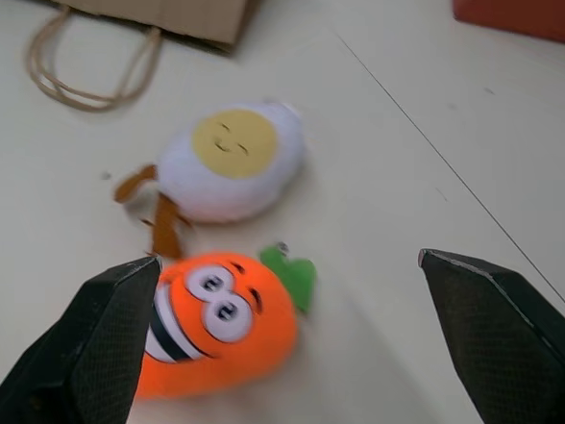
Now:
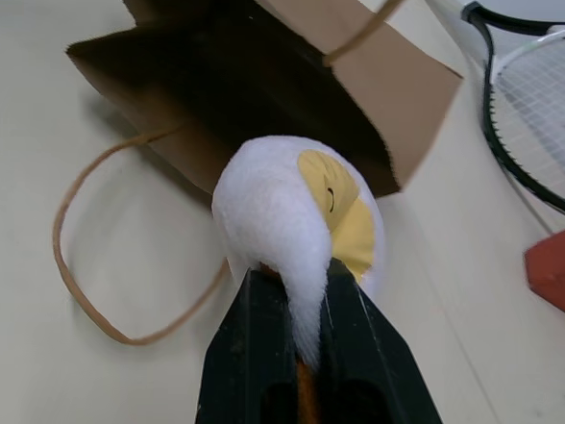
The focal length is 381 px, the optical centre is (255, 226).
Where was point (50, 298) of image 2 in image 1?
[9, 100]
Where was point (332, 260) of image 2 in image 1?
on the gripper
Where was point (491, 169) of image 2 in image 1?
out of view
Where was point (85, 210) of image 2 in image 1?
[17, 46]
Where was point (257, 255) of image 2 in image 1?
moved
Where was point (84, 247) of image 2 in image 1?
[23, 68]
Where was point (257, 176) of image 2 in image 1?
moved
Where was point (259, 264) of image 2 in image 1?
on the gripper
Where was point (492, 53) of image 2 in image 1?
out of view
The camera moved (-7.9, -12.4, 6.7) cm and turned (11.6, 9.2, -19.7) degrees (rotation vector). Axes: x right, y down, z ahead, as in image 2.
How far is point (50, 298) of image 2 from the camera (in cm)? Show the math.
Match in image 1: (9, 100)
Lens distortion: small
With the camera's turn undone = (9, 100) rotated by (-11.6, -9.2, 19.7) degrees = (-16, 83)
Shift in y = 83 - 298 = -215 px
Pixels from centre = 83 - 226 = -143 px
Depth = (focal length · move down - pixels from centre · move ahead) / shift = (381 · (-12.4) - (-143) · 6.7) / (-215) = (-4724.4 - (-958.1)) / (-215) = -3766.3 / (-215) = 17.5 cm
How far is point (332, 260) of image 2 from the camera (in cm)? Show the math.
Match in image 1: it moves with the camera, so can't triangulate
Depth ≈ 7.8 cm
